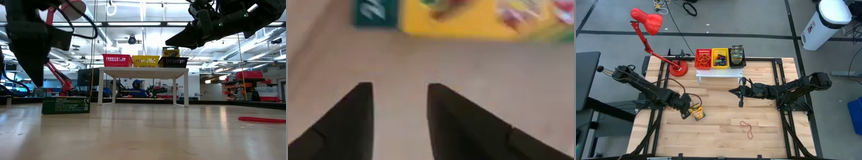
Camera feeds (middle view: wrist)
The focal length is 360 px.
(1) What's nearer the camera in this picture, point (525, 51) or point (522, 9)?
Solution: Point (522, 9).
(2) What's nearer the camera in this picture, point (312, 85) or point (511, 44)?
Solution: Point (312, 85).
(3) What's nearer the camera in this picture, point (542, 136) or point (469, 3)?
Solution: Point (469, 3).
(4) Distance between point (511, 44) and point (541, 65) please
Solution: 2 cm.
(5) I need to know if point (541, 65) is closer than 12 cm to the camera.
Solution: No.
